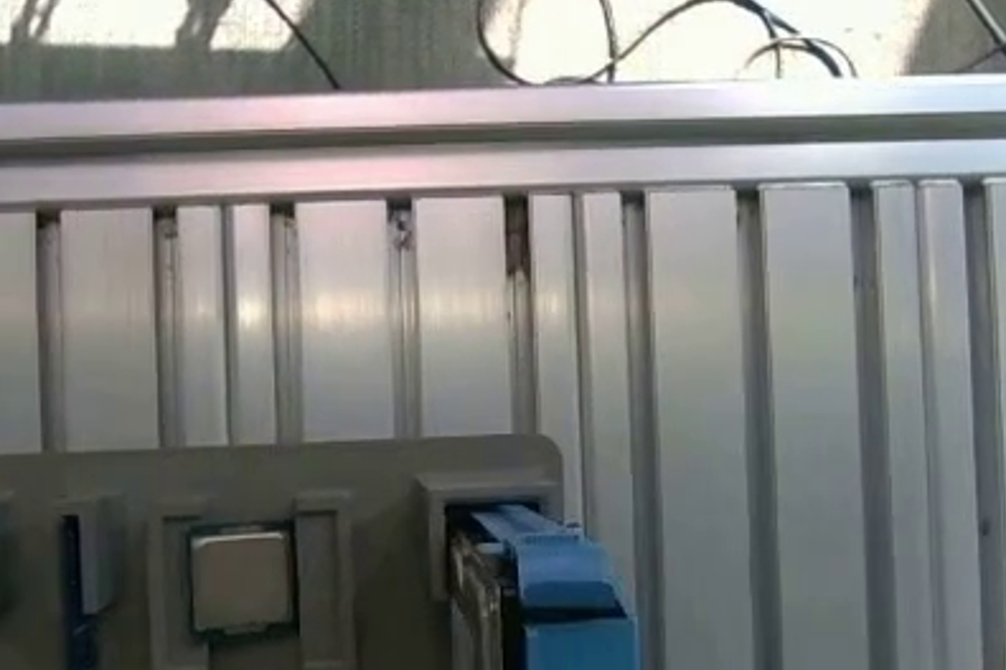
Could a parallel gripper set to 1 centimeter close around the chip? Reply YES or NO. NO
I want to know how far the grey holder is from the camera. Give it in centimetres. approximately 33.3 centimeters
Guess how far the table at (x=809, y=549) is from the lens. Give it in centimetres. approximately 34.6 centimeters
